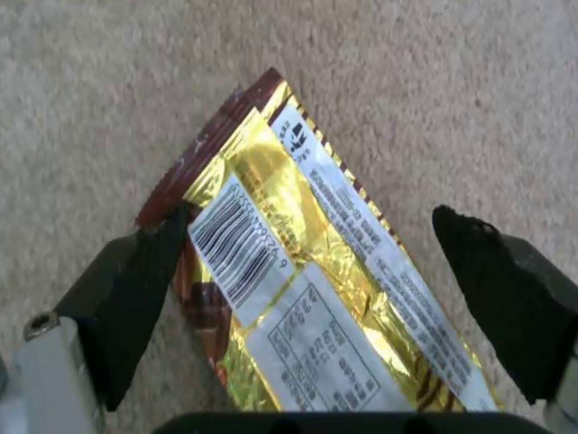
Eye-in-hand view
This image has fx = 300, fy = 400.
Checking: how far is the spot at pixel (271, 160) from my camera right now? 11.1cm.
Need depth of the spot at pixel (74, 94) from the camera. It's about 10.6cm away.
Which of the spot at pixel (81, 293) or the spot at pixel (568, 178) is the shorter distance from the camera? The spot at pixel (81, 293) is nearer.
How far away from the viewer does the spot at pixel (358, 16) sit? About 13.6cm from the camera.
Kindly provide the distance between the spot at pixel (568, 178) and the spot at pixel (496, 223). About 5.0cm, straight-line.
